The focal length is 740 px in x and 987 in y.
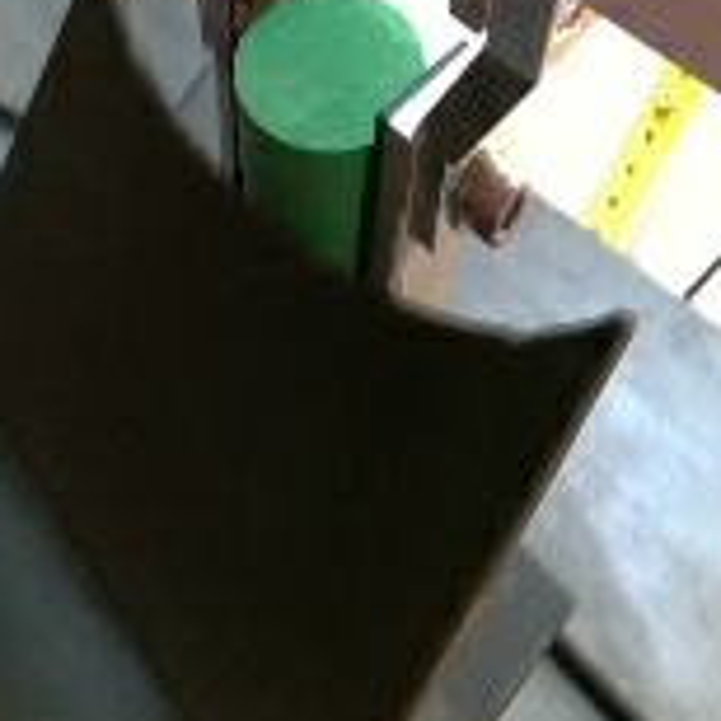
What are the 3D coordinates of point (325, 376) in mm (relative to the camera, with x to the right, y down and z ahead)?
(-5, 2, 111)

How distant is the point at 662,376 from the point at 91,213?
335 millimetres

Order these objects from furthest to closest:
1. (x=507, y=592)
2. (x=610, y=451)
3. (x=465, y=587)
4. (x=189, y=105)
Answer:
(x=189, y=105) > (x=610, y=451) > (x=507, y=592) > (x=465, y=587)

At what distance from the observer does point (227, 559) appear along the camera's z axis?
115 millimetres

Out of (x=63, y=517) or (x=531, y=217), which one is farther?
(x=531, y=217)

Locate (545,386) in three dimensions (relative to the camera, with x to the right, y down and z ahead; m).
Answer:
(0.023, 0.003, 0.097)

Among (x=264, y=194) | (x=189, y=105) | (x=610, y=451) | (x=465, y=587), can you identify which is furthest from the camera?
(x=189, y=105)

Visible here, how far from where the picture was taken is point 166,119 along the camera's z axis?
0.432 feet

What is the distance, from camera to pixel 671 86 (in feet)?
1.695

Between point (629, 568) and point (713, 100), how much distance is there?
0.336 m

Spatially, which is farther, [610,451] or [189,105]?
[189,105]

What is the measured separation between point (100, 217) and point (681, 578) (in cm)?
28.4

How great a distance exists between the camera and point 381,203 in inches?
4.57

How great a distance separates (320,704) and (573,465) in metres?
0.274

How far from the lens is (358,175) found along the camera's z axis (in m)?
0.118

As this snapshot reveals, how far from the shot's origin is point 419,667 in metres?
0.100

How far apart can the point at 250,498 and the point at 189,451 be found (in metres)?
0.014

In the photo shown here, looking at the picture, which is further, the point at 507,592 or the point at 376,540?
the point at 507,592

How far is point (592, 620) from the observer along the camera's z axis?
313mm

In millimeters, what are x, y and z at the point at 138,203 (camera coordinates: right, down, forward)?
(-41, -22, 132)

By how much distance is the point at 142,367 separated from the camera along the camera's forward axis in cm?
12.7

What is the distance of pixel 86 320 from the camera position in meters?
0.135
